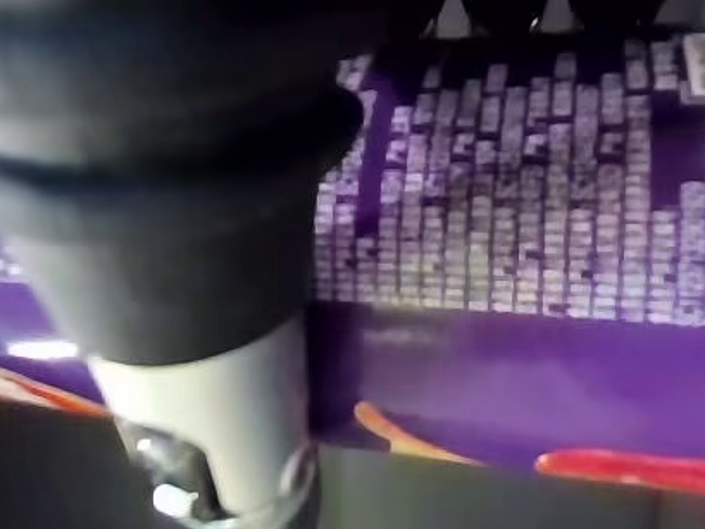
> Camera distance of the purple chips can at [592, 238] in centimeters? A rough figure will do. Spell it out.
Seven centimetres
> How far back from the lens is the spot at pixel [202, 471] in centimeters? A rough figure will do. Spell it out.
Eight centimetres
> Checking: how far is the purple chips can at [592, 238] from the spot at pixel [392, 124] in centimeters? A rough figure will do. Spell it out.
Three centimetres
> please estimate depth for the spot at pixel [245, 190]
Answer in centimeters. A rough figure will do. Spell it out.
Five centimetres
